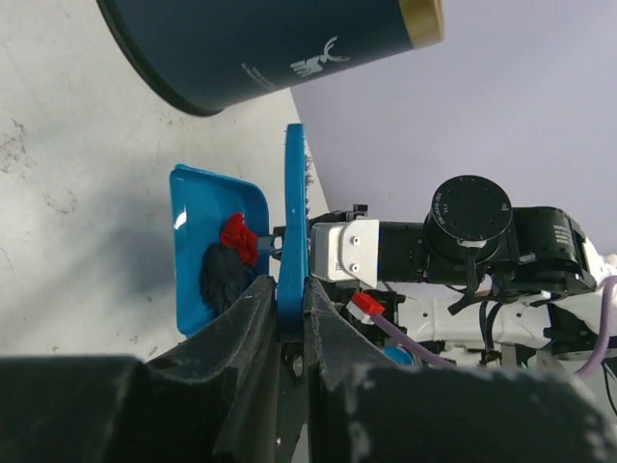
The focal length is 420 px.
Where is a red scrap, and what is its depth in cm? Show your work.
Position in the image: (239, 238)
Endpoints: (225, 223), (257, 253)
Apparent span = √((257 - 225)² + (253 - 223)²) = 44 px
Actual span ≈ 4.0 cm
Distance = focal length × actual span / apparent span = 420 × 4.0 / 44 = 38.2 cm
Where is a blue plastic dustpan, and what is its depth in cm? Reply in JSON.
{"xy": [211, 195], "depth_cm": 34.4}
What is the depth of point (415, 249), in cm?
36.7
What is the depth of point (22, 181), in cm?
27.7
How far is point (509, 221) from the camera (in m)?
0.302
